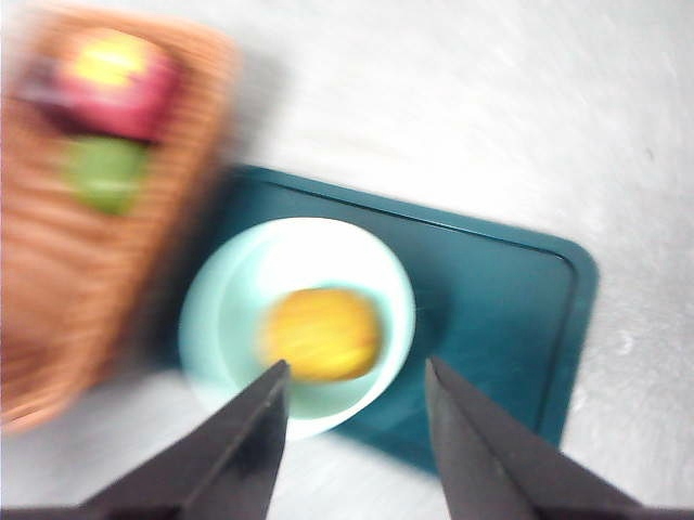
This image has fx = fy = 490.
Which way must you shift to be aligned with the bowl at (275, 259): left or right?
Left.
How far do the arm's fingertips sit from the wicker basket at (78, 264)? Roughly is fine.
Approx. 0.32 m.
Identify whether the dark tray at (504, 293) is left or right of the gripper in the image.
Right.
